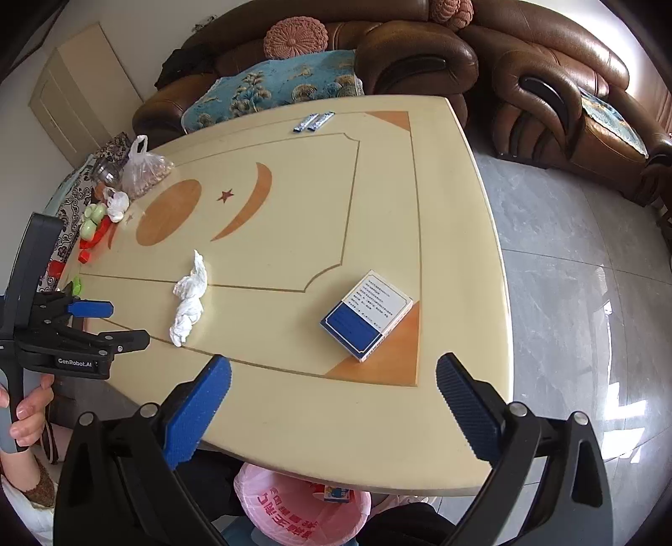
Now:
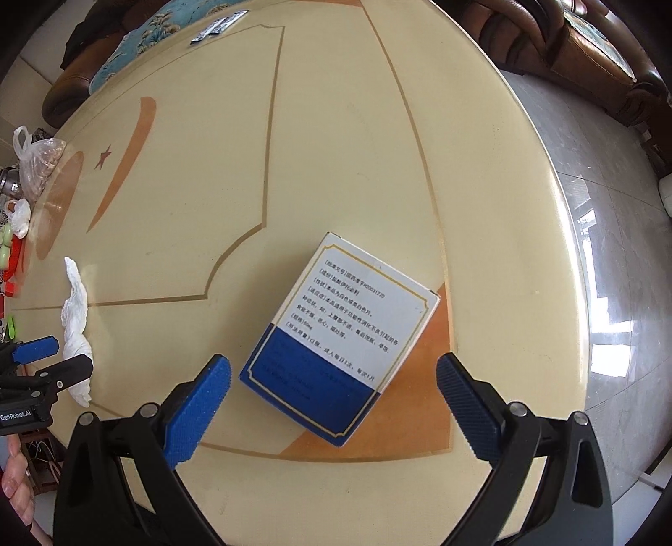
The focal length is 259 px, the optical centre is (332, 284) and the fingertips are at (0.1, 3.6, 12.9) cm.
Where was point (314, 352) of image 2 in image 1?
[357, 313]
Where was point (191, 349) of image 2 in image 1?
[290, 315]
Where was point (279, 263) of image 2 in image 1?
[346, 281]
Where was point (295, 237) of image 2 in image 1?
[355, 272]
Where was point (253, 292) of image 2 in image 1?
[331, 292]
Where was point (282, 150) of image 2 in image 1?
[353, 229]
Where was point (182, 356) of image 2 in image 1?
[282, 319]
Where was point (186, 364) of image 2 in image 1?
[282, 324]
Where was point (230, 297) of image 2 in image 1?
[318, 293]
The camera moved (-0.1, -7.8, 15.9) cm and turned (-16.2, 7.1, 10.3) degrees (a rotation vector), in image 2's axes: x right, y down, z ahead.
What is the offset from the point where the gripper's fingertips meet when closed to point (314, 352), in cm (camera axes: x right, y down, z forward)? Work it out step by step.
Match in image 1: (357, 313)
Lens distortion: small
Corrected for the turn = (357, 313) rotated by (16.2, -7.1, -10.3) degrees = (323, 237)
Shift in y = 237 - 352 = -115 px
Pixels from centre = 237 - 284 = -47 px
Depth = (focal length * move down - pixels from centre * move ahead) / shift = (259 * (-7.8) - (-47) * 15.9) / (-115) = (-2020.2 - (-747.3)) / (-115) = -1272.9 / (-115) = 11.1 cm
Right of the camera = (x - centre x) * depth / focal length = (314 - 332) * 11.1 / 259 = -0.8 cm
Down from the camera = (y - centre y) * depth / focal length = (352 - 284) * 11.1 / 259 = 2.9 cm
Offset = (right, down, depth) - fingertips = (-0.8, 2.9, 11.1) - (0.1, 3.6, 12.9) = (-0.9, -0.7, -1.8) cm
Between the fingers? maybe
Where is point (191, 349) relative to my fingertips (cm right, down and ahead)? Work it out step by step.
Match in image 1: (290, 315)
Lens distortion: too large to triangulate
Depth: about 14.4 cm
Right of the camera: about -9.0 cm
Down from the camera: about 4.2 cm
Offset = (right, down, depth) - fingertips = (-9.0, 4.2, 14.4) - (0.1, 3.6, 12.9) = (-9.1, 0.6, 1.5) cm
Between the fingers? no
